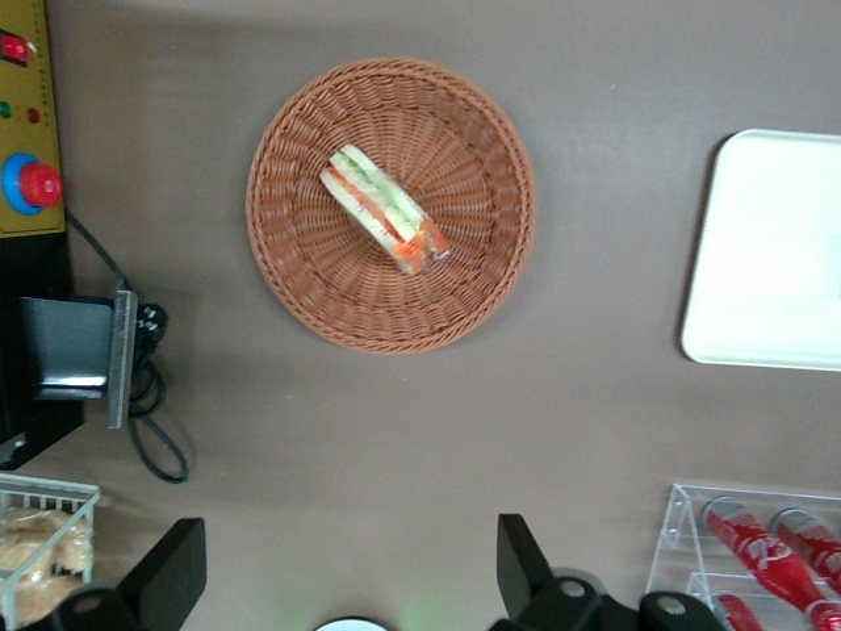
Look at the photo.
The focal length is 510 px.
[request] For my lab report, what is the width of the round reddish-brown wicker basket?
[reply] About 11.5 in
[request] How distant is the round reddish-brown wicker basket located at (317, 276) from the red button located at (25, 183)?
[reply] About 11.1 in
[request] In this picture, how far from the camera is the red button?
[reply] About 18.6 in
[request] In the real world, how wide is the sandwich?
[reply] About 1.9 in
